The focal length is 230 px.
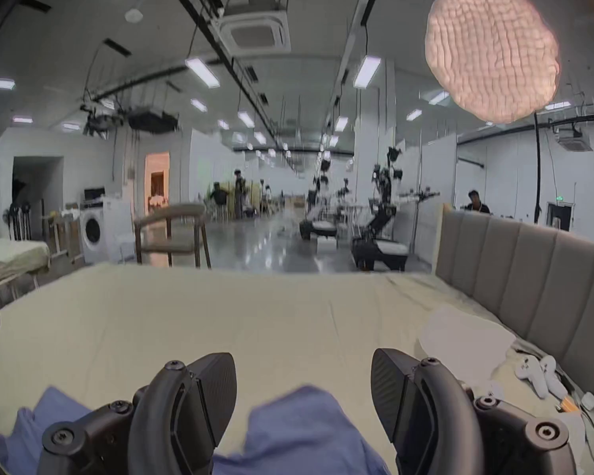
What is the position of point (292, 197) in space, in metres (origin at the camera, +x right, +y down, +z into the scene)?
(-0.158, -1.391, 7.833)

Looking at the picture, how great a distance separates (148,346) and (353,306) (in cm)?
63.8

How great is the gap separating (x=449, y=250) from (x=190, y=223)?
6.705m

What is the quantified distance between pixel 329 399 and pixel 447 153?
117.94 inches

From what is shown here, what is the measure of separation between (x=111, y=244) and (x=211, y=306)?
8.691 feet

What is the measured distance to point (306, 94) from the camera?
23.433 ft

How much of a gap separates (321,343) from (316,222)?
3.752 meters

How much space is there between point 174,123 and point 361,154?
20.098 ft

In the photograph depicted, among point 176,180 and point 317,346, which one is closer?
point 317,346

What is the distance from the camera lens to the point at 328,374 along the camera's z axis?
41.4cm

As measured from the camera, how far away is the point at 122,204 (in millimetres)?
2461

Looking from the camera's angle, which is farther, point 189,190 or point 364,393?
point 189,190

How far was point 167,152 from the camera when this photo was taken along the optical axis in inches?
260.75

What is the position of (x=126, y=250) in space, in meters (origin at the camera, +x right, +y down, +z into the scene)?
(-2.399, 0.137, 2.592)

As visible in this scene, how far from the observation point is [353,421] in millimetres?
291

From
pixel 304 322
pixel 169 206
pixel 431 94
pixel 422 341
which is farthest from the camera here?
pixel 431 94

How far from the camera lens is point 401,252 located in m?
2.503

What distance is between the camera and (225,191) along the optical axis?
22.128 ft

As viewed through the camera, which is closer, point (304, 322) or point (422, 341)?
point (422, 341)

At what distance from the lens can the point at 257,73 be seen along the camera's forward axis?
599.9 cm

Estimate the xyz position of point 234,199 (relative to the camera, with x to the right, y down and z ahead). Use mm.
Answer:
(-2024, -1229, 7075)

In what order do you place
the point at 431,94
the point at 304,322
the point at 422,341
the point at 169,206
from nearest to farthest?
the point at 422,341 < the point at 304,322 < the point at 169,206 < the point at 431,94

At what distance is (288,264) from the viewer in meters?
2.885
